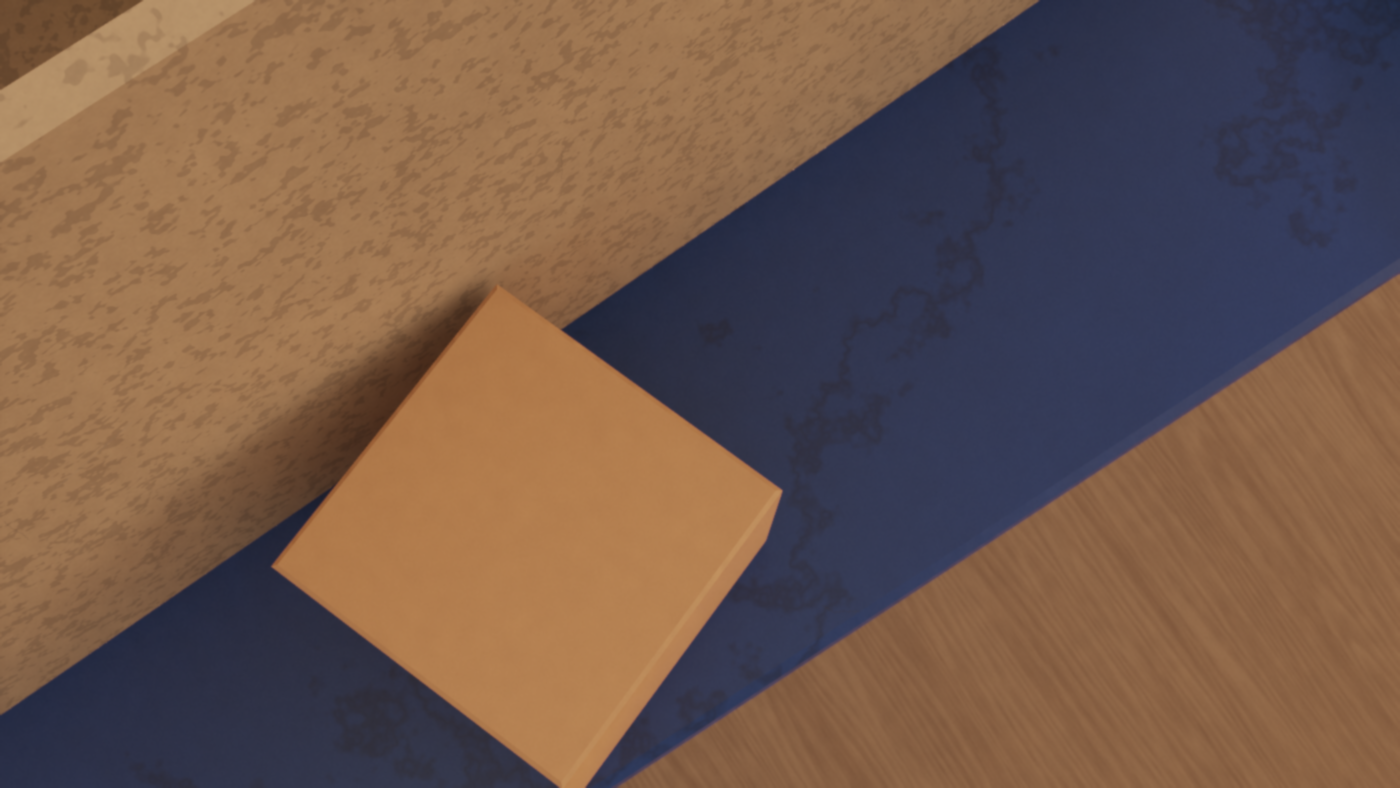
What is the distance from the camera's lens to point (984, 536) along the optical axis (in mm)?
328

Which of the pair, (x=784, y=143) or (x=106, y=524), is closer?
(x=106, y=524)

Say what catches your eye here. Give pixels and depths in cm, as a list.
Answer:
- cube (534, 538): 26.8 cm

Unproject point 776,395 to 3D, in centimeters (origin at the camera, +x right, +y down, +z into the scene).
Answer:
(1.5, 0.0, 33.3)

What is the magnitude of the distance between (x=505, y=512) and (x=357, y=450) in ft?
0.20

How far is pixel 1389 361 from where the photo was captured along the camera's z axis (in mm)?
993

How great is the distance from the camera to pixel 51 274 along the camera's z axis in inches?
7.39

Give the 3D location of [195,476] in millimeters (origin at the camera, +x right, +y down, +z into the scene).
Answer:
(-81, 13, 274)

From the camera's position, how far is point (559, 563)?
0.27 metres

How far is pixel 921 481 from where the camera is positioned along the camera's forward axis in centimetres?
32.9

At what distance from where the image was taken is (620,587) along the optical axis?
267 mm

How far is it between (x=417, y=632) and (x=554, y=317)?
0.08 metres

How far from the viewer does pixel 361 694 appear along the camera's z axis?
0.32 metres

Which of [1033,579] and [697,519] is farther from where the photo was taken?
[1033,579]

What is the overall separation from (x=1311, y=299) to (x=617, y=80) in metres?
0.17

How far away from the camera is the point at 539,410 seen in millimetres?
273

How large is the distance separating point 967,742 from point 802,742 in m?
0.09
